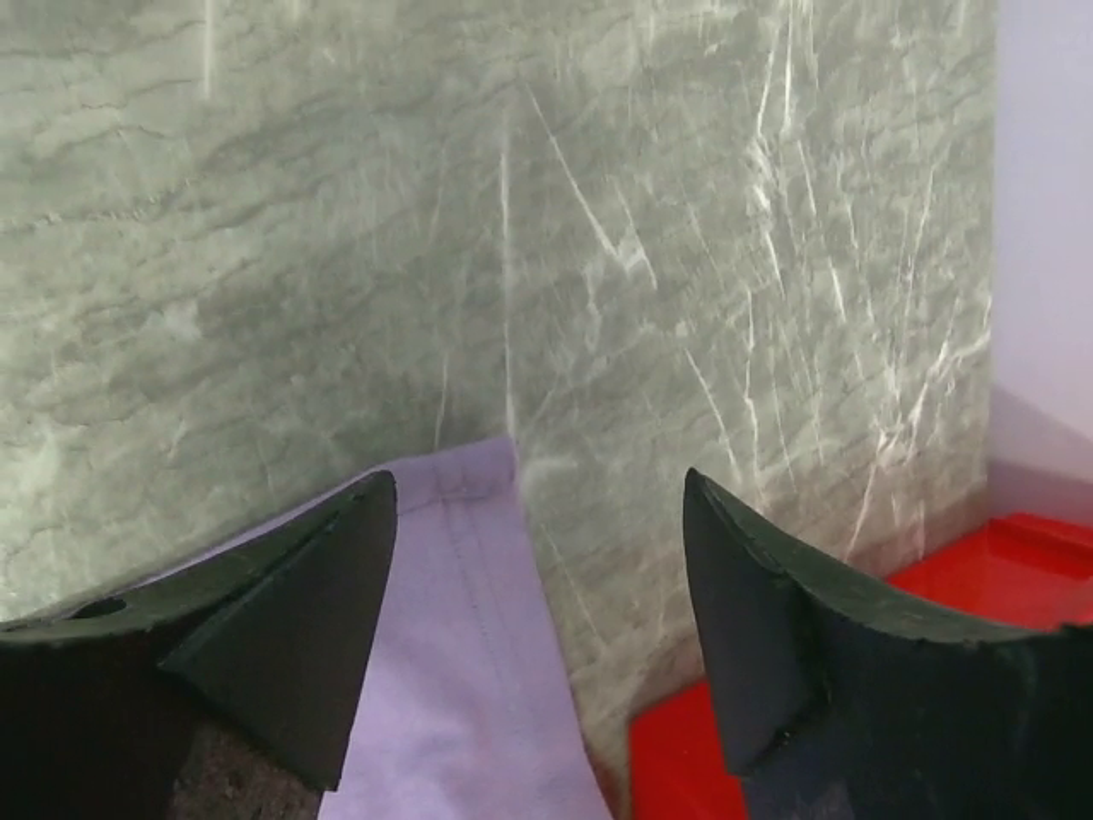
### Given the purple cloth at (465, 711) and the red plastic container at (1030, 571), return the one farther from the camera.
the red plastic container

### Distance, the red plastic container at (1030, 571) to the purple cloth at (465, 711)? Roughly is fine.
24 centimetres

